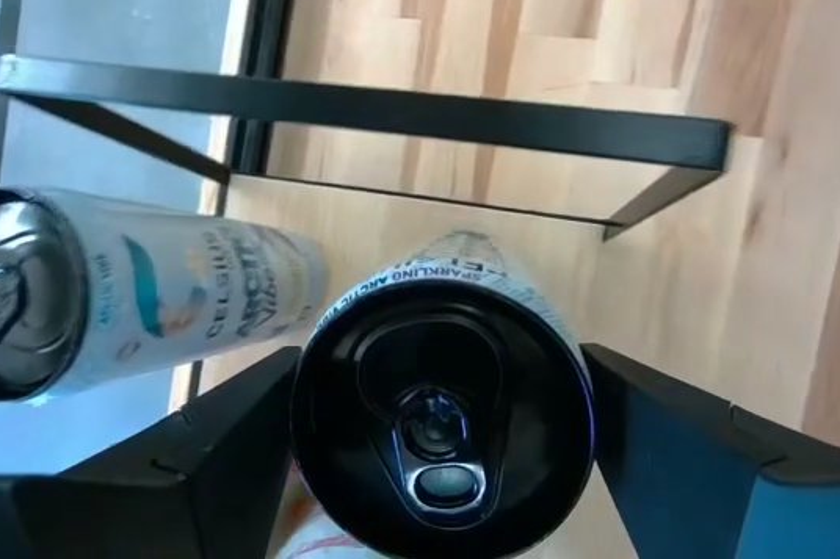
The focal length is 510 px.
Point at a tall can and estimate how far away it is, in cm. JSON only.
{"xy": [83, 290], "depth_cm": 11.7}
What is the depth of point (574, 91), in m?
0.280
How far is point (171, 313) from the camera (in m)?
0.143
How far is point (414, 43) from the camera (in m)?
0.300
